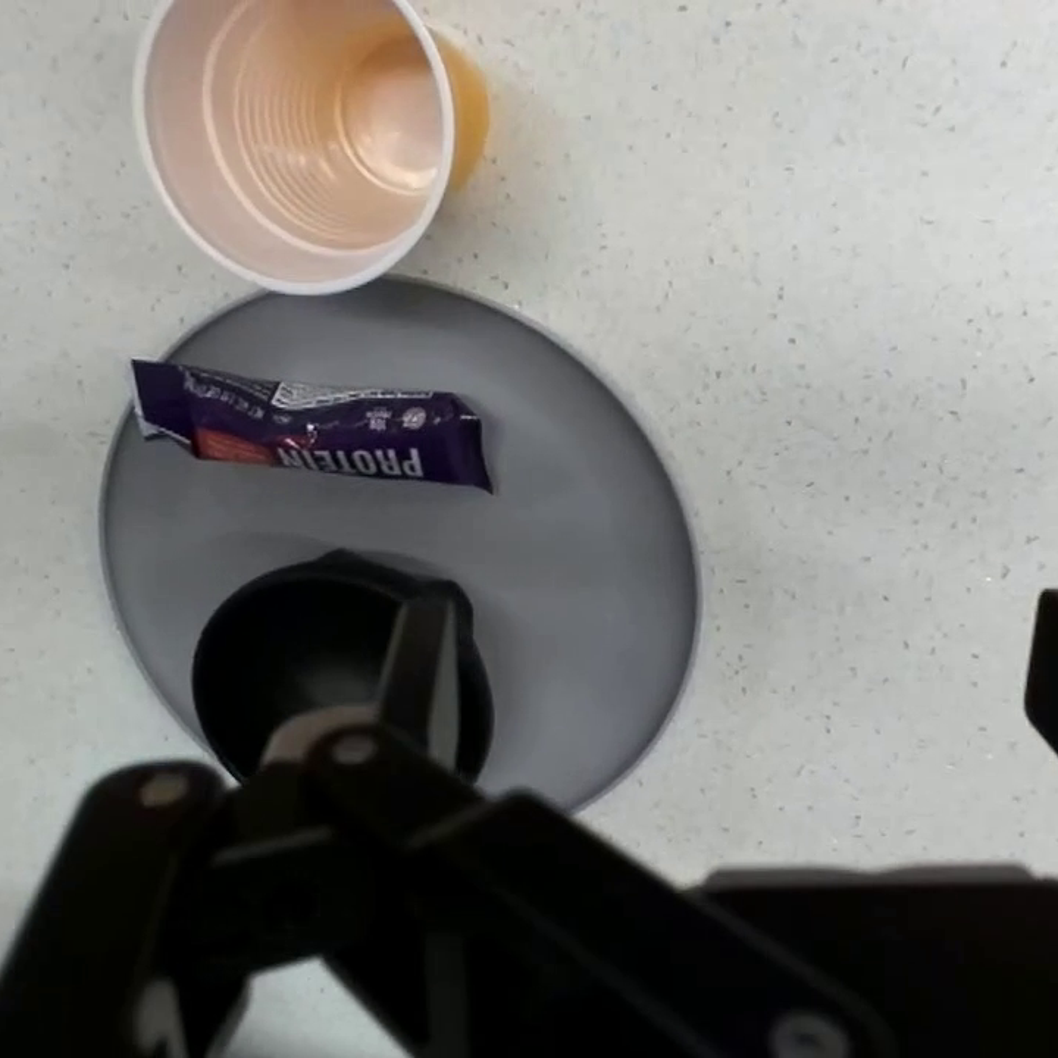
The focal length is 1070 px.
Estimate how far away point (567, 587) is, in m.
0.458
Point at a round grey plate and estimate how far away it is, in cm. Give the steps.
Pixel: (567, 553)
Edges: (107, 474), (696, 582)
Span in the image = √((696 - 107)² + (582 - 474)²) = 599 px
Real span ≈ 26.1 cm
Depth = focal length × real span / span in the image = 1070 × 26.1 / 599 = 46.6 cm
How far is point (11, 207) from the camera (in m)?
0.445
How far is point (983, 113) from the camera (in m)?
0.369
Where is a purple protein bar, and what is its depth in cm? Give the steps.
Pixel: (397, 435)
Edges: (134, 404), (481, 443)
Span in the image = √((481 - 134)² + (443 - 404)²) = 349 px
Real span ≈ 14.5 cm
Depth = focal length × real span / span in the image = 1070 × 14.5 / 349 = 44.5 cm
